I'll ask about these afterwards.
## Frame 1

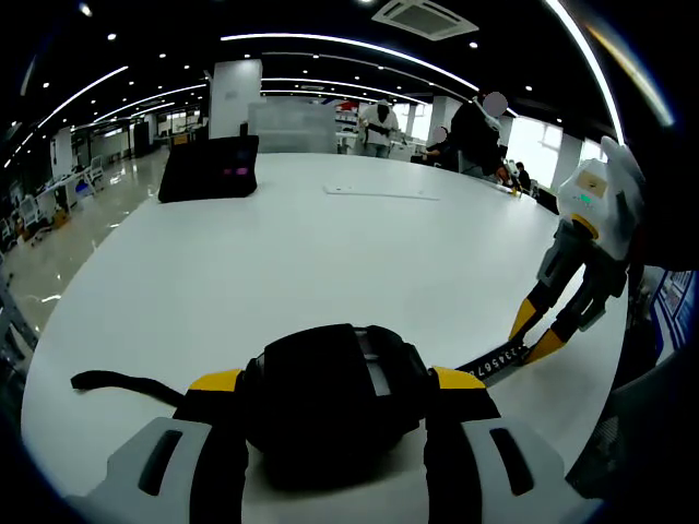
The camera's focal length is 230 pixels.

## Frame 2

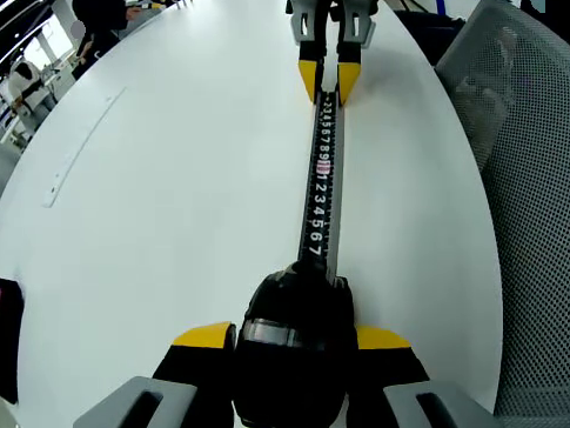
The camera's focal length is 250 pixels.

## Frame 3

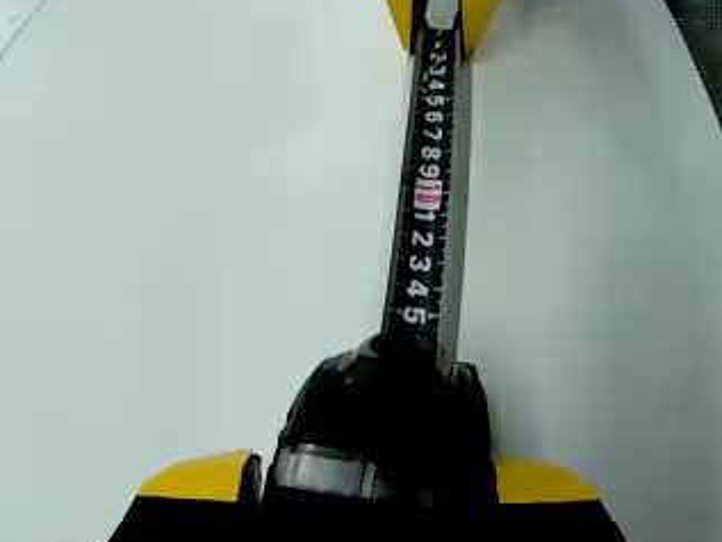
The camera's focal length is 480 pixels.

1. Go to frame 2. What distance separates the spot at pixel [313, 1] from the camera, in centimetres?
19.0cm
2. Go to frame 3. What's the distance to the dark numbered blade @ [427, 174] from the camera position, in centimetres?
20.6cm
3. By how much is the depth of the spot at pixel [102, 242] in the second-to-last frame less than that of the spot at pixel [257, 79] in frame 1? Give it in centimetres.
337.8cm
